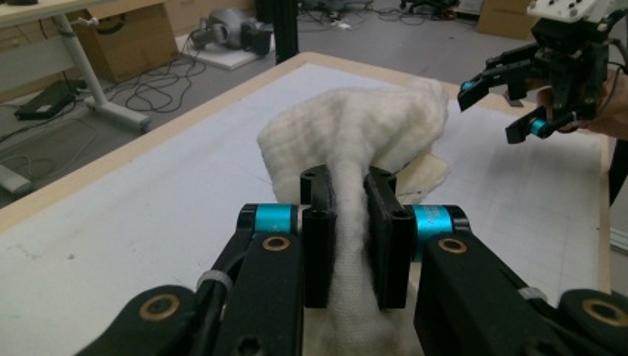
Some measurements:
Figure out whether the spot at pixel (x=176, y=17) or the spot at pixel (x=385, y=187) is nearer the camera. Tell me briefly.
The spot at pixel (x=385, y=187), by the look of it.
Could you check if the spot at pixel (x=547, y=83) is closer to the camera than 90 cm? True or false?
true
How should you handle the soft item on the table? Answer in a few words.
Grip a fold firmly, lift slowly.
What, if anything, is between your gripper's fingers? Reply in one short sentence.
My gripper is pinching a cream-coloured cloth.
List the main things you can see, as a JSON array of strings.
["cream cloth", "black gripper fingers with blue bands", "white tabletop with wooden edge", "second black gripper", "part of a person's hand", "cardboard box", "cables on the floor"]
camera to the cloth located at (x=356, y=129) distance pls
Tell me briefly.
Maybe 12.4 cm.
